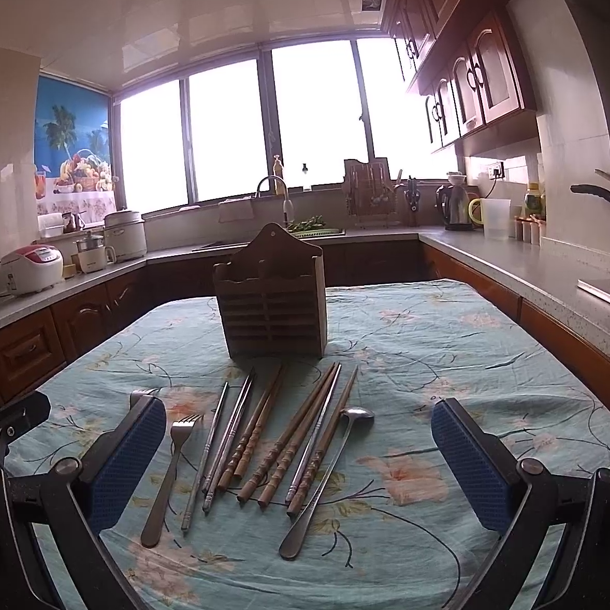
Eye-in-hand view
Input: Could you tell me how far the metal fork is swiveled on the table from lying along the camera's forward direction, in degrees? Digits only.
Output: 0
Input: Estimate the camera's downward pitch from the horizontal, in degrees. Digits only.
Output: 17
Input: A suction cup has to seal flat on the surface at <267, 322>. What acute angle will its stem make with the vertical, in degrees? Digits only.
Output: 89
